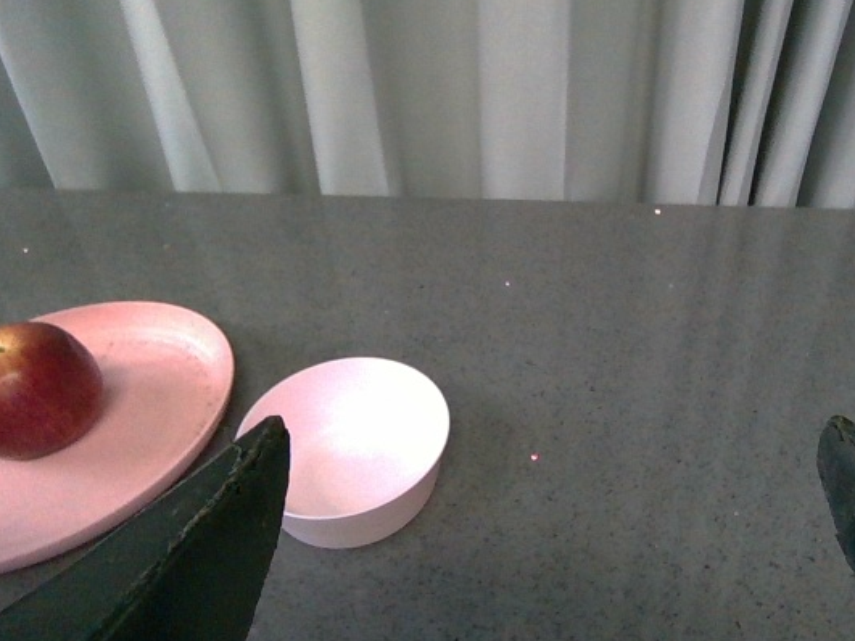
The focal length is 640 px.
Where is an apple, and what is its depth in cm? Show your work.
Position in the image: (44, 380)
Edges: (44, 322), (44, 454)
Apparent size = 454 - 322 = 132 px
True size ≈ 8.5 cm
Distance = focal length × true size / apparent size = 640 × 8.5 / 132 = 41.2 cm
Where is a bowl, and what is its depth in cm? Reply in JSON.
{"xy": [366, 421], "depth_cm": 43.2}
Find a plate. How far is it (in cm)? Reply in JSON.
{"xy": [163, 356], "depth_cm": 49.9}
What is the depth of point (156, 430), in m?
0.432
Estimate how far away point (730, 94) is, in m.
0.633
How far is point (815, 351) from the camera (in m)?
0.504
